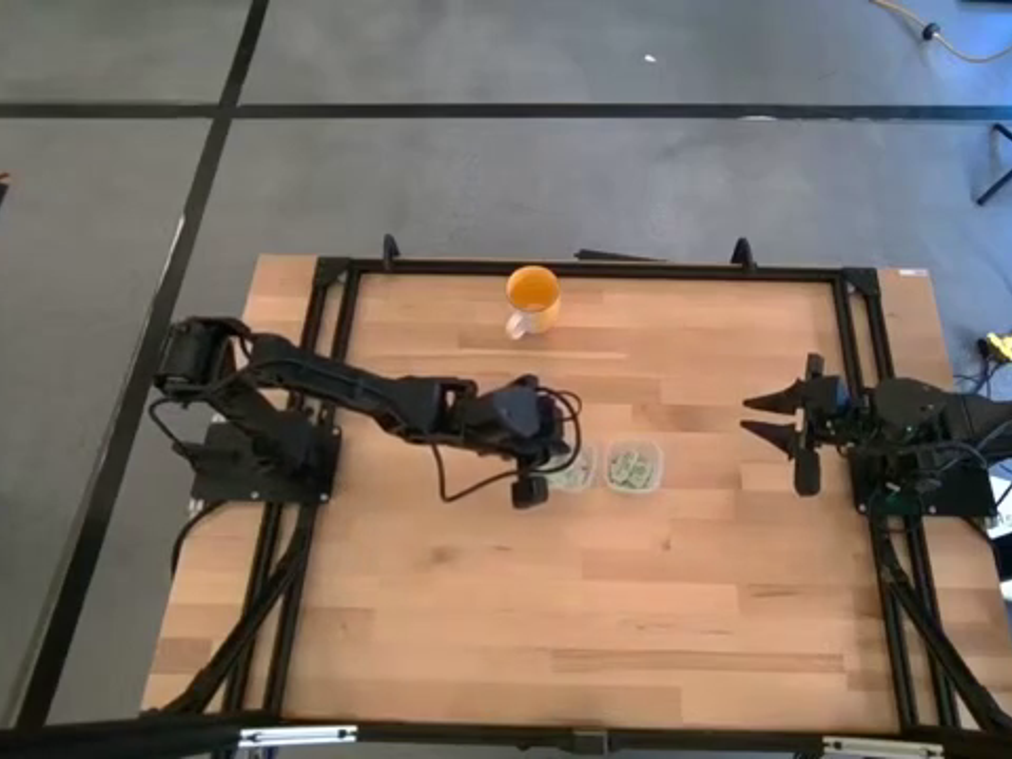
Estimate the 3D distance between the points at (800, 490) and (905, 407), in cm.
16.6
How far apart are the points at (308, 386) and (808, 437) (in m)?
0.594
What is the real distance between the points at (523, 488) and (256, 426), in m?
0.343
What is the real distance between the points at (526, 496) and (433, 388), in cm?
19.0
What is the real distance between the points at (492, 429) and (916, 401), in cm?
48.5
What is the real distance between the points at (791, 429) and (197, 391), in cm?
67.7
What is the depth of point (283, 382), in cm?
70.4
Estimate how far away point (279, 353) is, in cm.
69.4
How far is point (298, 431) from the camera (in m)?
0.910
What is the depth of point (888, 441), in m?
0.825
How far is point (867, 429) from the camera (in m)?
0.829
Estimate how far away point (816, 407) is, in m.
0.804
